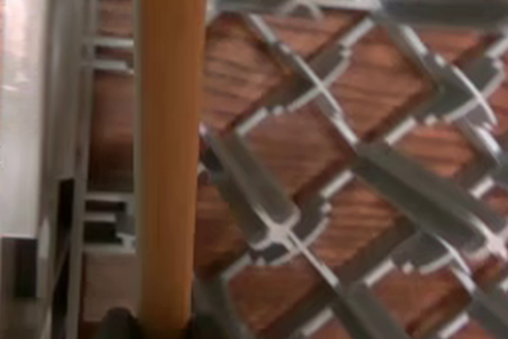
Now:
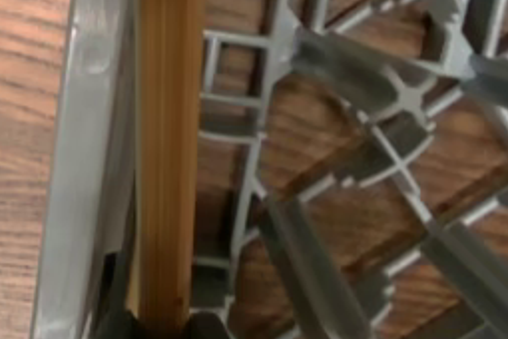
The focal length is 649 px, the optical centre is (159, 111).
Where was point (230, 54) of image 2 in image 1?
hidden
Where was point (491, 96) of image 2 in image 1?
[396, 20]
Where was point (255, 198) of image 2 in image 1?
[198, 138]
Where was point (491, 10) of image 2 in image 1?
out of view
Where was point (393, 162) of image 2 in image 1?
[314, 85]
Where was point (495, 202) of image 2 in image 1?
[411, 120]
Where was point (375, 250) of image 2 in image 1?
[313, 180]
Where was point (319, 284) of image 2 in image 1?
[253, 186]
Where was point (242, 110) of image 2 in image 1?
hidden
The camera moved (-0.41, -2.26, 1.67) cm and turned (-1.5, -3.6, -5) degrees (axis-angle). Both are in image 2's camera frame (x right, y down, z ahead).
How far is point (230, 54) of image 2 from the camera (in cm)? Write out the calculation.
In image 1: hidden, so can't triangulate
Estimated depth ≈ 20.2 cm
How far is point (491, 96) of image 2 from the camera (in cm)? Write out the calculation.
In image 1: (396, 20)
Lens distortion: small
Corrected for the turn = (396, 20) rotated by (1.5, 3.6, 5) degrees = (452, 24)
Parallax in y = 24 − 96 = -72 px
Pixels from centre = 24 − 111 = -87 px
Depth = (focal length × move down − pixels from centre × move ahead) / parallax = (649 × (-2.26) − (-87) × 1.67) / (-72) = (-1466.74 − (-145.29)) / (-72) = -1321.45 / (-72) = 18.4 cm
